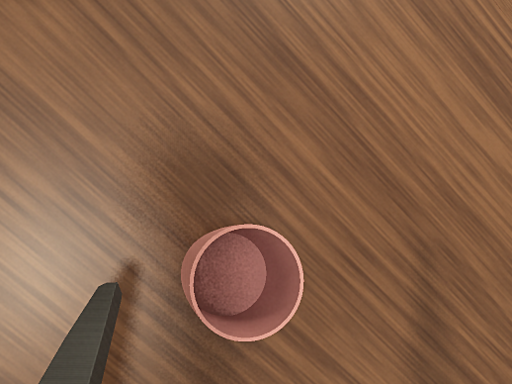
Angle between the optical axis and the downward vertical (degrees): 15 degrees
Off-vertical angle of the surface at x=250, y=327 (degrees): 2 degrees
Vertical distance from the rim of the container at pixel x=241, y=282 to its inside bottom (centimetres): 3.5 centimeters
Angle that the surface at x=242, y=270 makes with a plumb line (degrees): 90 degrees
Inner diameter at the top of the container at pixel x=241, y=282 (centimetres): 3.4 centimeters
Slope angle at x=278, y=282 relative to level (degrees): 87 degrees
